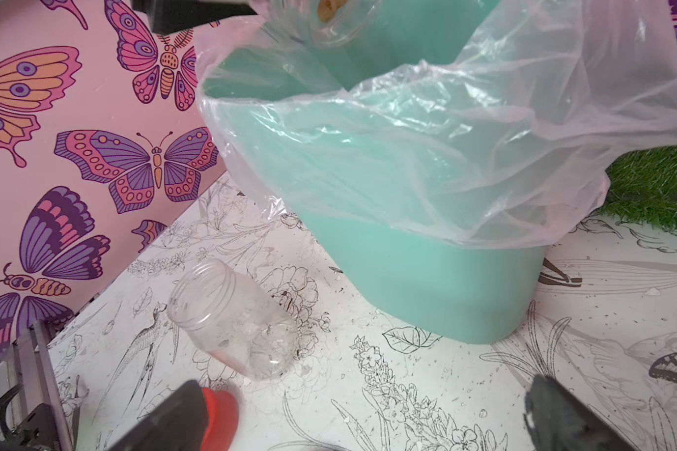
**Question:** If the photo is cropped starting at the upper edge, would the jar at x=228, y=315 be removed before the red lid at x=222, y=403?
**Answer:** yes

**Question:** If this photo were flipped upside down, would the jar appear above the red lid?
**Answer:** no

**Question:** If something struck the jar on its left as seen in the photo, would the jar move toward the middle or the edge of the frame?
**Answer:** the middle

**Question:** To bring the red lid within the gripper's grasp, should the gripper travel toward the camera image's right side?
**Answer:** no

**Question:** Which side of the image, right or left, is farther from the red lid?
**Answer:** right

